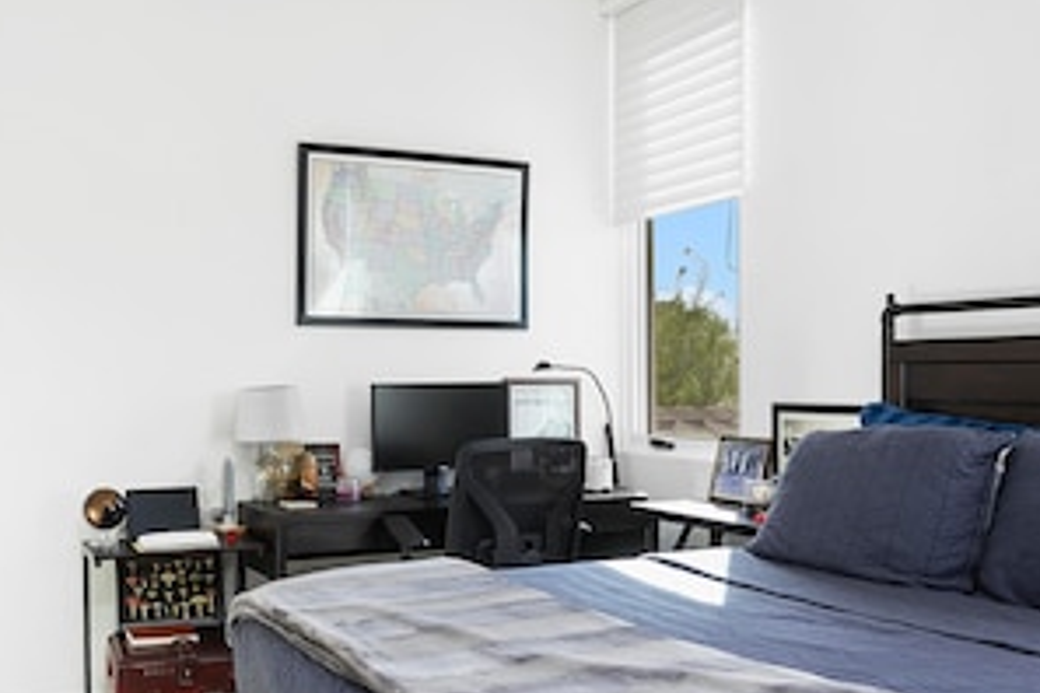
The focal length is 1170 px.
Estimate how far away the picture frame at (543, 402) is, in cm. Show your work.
Edges: (506, 404), (580, 404)
True size ≈ 29.7 cm
Apparent size = 580 - 506 = 74 px
Distance from the camera = focal length × true size / apparent size = 1170 × 29.7 / 74 = 469.6 cm
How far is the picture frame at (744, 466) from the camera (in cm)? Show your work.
Edges: (741, 436), (741, 505)
True size ≈ 23.9 cm
Apparent size = 505 - 436 = 69 px
Distance from the camera = focal length × true size / apparent size = 1170 × 23.9 / 69 = 405.3 cm
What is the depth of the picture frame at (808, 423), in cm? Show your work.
Edges: (771, 424), (861, 424)
True size ≈ 29.8 cm
Apparent size = 861 - 771 = 90 px
Distance from the camera = focal length × true size / apparent size = 1170 × 29.8 / 90 = 387.4 cm
